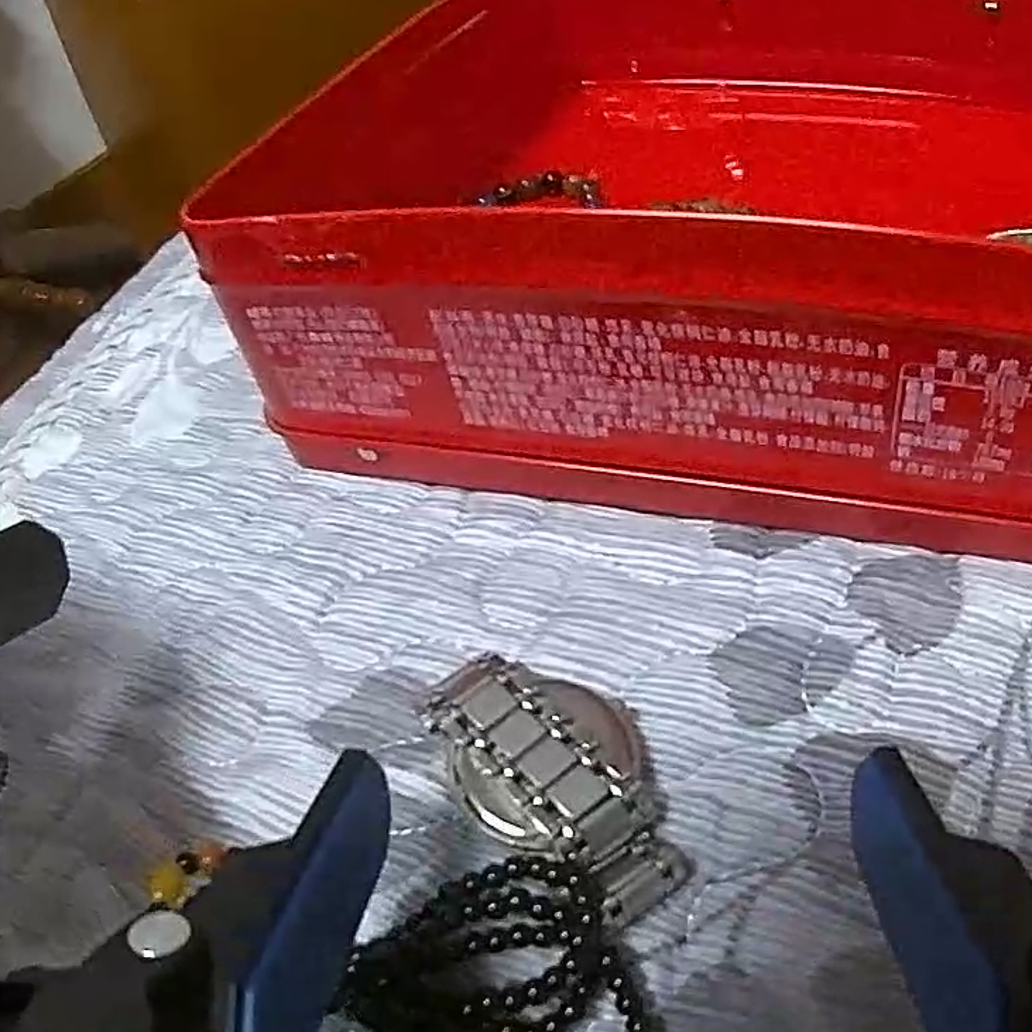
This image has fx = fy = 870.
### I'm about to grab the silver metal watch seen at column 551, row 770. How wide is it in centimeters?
A grasp on the silver metal watch seen at column 551, row 770 requires a jaw opening of about 2.9 centimeters.

